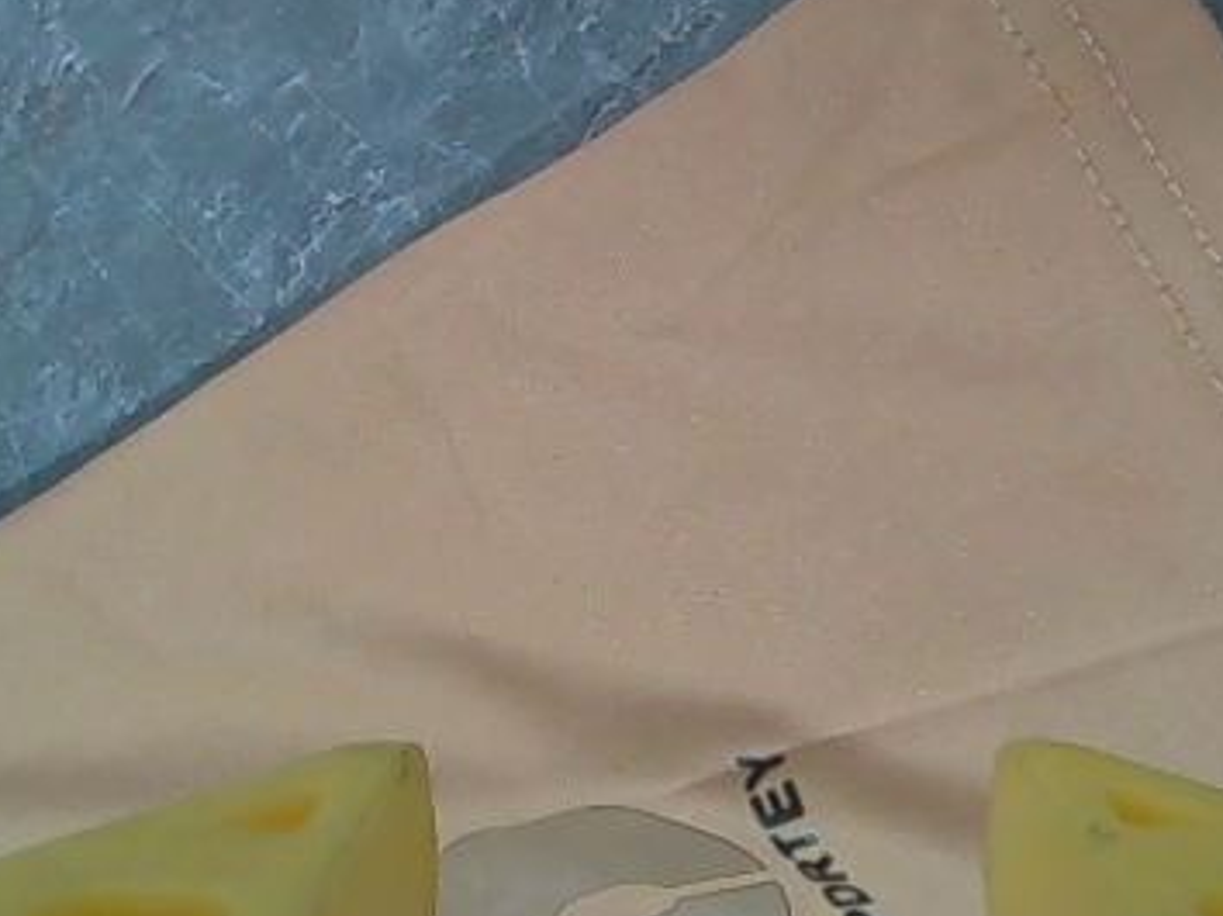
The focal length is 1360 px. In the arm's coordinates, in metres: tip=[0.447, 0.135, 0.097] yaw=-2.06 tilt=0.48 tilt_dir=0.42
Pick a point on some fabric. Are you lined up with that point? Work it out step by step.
Fabric: pixel (948, 392)
Going straight down, the gripper lands at: (947, 489)
Gap right in the image ≈ 0.001 m
Gap up in the image ≈ 0.012 m
Image right, in the arm's axes = (cos(yaw), sin(yaw)) = (cos(-2.06), sin(-2.06)) = (-0.470, -0.883)
Image up, in the arm's axes = (-sin(yaw), cos(yaw)) = (0.883, -0.470)
Move = gap right · image right + gap up · image up = 0.001 · (-0.470, -0.883) + 0.012 · (0.883, -0.470) = (0.010, -0.007) m
Target = tip + move = (0.447, 0.135) + (0.010, -0.007) = (0.457, 0.128) m
Distance to move = √(0.010² + (-0.007)²) = 0.012 m
Lined up (within 0.02 m)? 0.012 < 0.02, so yes
